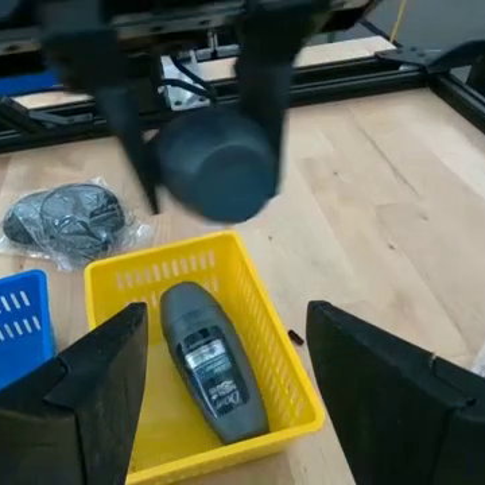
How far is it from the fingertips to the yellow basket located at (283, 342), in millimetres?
153 mm
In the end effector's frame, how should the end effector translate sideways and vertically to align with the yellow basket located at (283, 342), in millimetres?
46 mm right; 84 mm down
